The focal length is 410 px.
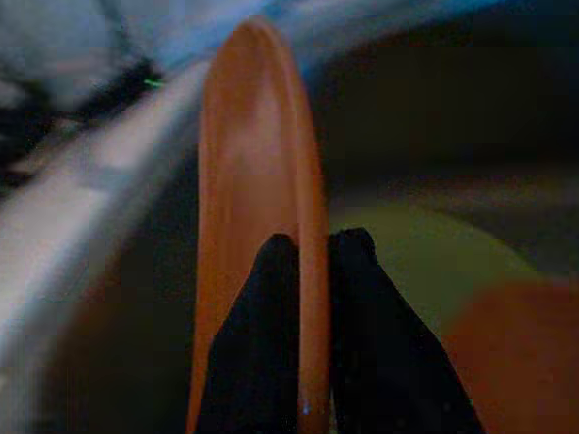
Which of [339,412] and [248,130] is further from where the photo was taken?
[248,130]

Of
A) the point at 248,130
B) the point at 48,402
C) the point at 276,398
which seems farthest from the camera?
the point at 48,402

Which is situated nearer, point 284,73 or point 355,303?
point 355,303

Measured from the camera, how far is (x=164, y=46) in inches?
20.13

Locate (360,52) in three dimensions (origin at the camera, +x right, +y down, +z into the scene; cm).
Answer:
(5.8, -13.5, 32.7)

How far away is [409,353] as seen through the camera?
0.062 meters

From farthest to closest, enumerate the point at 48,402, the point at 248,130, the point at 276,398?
the point at 48,402, the point at 248,130, the point at 276,398

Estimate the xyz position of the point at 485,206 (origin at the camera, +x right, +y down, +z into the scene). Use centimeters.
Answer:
(17.4, -0.9, 35.6)

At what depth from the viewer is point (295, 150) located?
0.281 ft

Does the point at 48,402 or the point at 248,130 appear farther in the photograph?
the point at 48,402

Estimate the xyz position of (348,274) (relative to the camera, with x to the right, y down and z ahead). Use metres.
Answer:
(0.011, 0.011, 0.073)

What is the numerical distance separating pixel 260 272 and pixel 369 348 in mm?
26

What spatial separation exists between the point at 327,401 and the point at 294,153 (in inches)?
1.93

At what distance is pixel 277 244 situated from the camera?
0.089 meters

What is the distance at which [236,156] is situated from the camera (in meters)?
0.186

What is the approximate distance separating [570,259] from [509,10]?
7.22 inches

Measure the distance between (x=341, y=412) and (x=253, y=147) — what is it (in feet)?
0.395

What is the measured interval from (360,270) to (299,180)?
0.022 metres

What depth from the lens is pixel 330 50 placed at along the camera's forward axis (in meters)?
0.357

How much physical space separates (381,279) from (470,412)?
0.025m

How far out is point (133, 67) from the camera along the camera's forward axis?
55.2 cm

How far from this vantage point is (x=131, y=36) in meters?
0.515

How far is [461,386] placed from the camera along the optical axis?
6.2 cm
